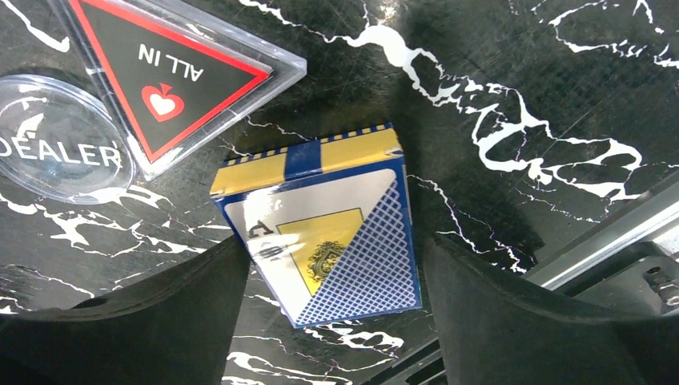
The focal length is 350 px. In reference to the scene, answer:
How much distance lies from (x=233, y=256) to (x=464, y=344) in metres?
0.081

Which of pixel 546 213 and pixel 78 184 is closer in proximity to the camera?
pixel 78 184

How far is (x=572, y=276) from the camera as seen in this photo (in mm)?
197

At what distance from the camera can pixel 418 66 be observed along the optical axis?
0.111 m

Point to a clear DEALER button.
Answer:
[56, 148]

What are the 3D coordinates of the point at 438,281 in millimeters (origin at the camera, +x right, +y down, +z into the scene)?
(35, 31, 125)

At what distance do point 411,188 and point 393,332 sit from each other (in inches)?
4.74

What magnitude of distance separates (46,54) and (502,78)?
143mm

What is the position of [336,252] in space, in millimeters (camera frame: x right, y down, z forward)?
(-1, 21, 133)

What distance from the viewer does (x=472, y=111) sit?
0.123 m

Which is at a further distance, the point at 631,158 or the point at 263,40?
the point at 631,158

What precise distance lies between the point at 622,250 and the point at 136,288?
0.227 meters

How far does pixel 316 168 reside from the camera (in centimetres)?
11.2

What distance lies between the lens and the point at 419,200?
150 millimetres

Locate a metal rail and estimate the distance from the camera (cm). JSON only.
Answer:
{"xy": [608, 241], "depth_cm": 17.7}

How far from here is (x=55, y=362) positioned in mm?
51

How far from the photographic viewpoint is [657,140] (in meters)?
0.135

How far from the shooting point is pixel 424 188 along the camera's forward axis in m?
0.146

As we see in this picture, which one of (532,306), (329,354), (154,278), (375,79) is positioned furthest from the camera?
(329,354)
